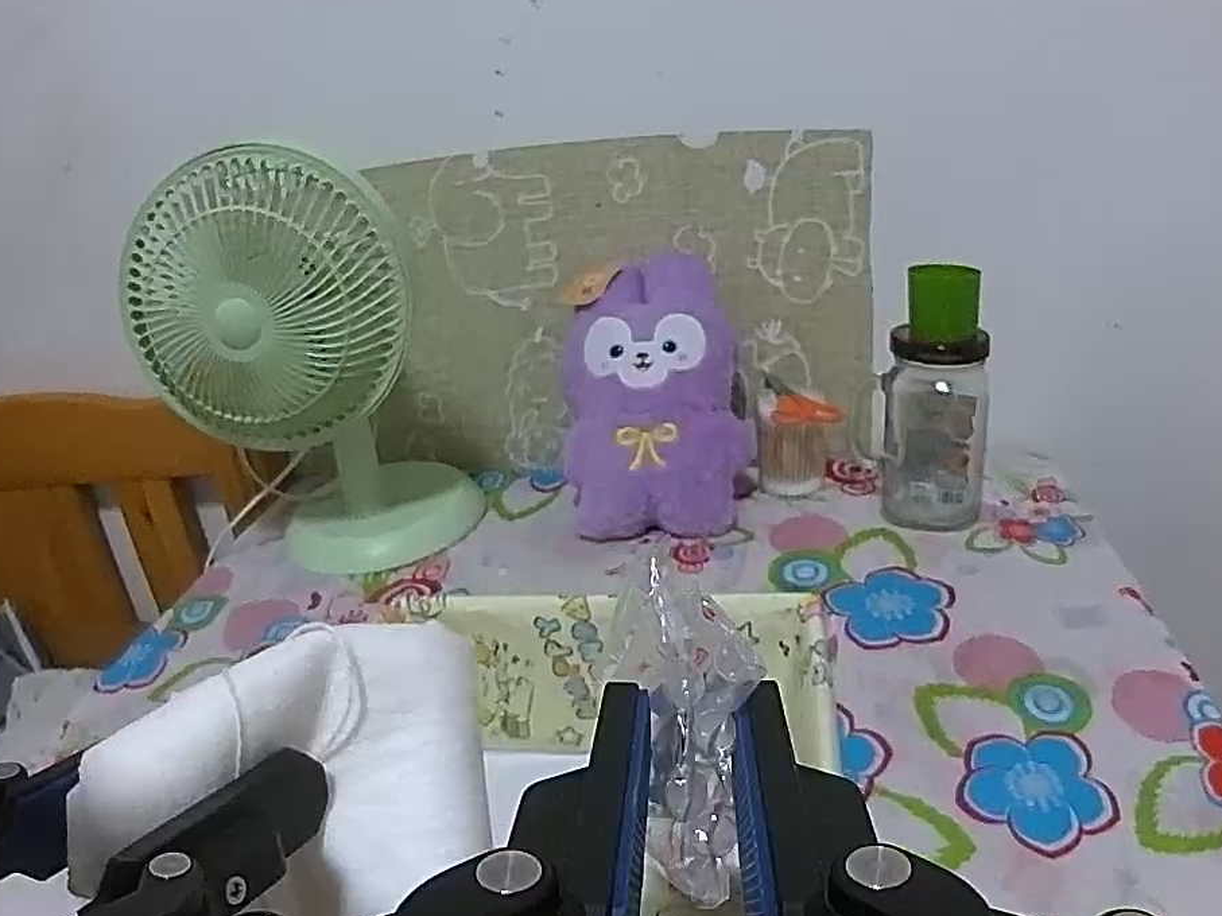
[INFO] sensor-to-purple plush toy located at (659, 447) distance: 59 centimetres
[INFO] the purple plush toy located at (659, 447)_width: 12 centimetres
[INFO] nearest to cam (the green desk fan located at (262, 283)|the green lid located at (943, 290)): the green desk fan
